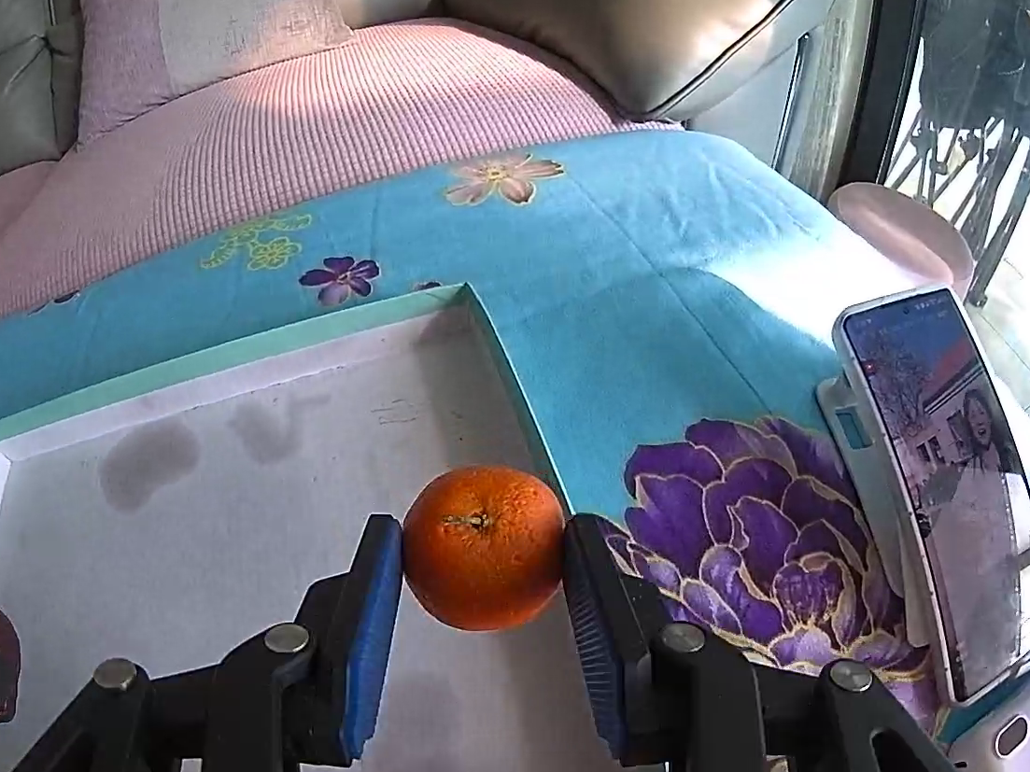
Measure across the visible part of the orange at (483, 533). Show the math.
Actual size ≈ 3.8 cm
Edge pixels: (478, 630), (487, 465)
Size in pixels = √((487 - 478)² + (630 - 465)²) = 165 px
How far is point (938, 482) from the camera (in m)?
0.157
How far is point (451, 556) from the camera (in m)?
0.117
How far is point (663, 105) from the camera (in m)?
0.448
